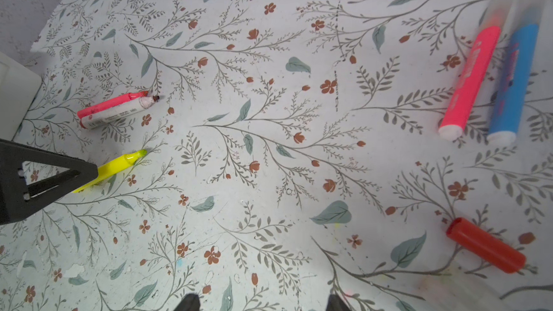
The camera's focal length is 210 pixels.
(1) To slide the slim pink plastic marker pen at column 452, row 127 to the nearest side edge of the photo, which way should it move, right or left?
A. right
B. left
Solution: A
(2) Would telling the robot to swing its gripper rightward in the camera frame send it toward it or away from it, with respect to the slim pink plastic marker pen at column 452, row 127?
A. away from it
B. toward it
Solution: B
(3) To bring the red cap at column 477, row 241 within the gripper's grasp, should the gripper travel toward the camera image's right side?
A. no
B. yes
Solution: B
